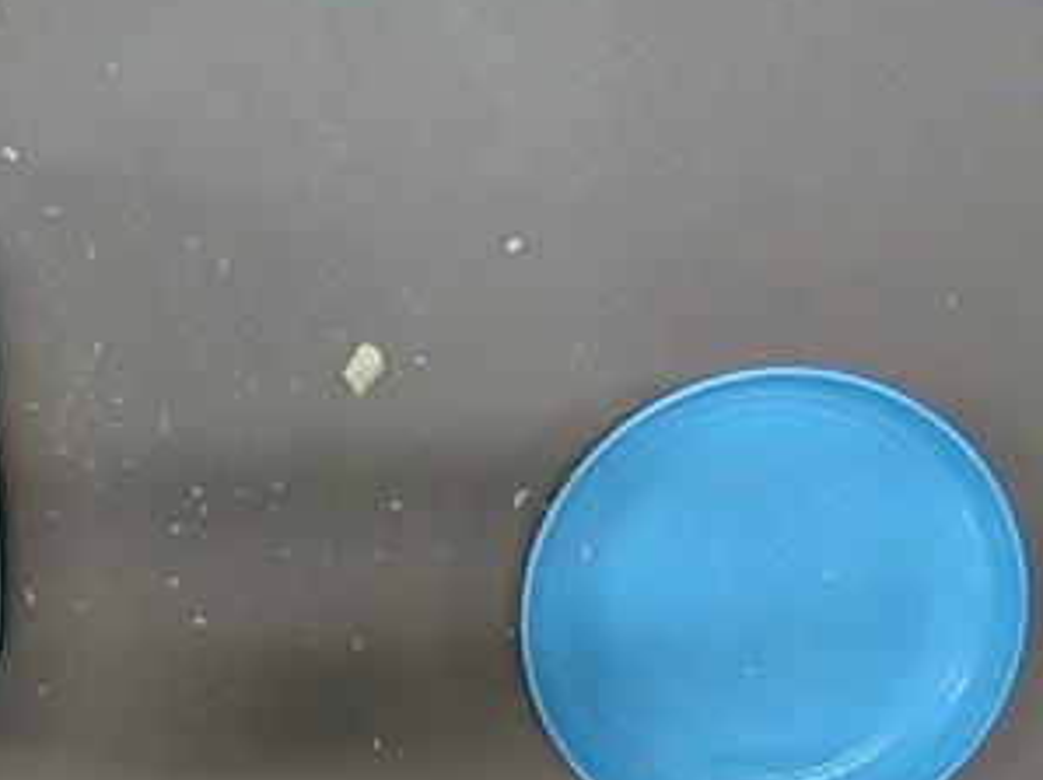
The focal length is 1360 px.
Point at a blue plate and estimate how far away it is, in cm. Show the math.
Position in the image: (775, 585)
Endpoints: (605, 440), (944, 779)
Size in pixels = √((944 − 605)² + (779 − 440)²) = 479 px
Real size ≈ 19.8 cm
Depth = focal length × real size ÷ size in pixels = 1360 × 19.8 ÷ 479 = 56.2 cm
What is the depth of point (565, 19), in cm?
51.0
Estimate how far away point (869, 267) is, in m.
0.528
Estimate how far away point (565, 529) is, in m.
0.535
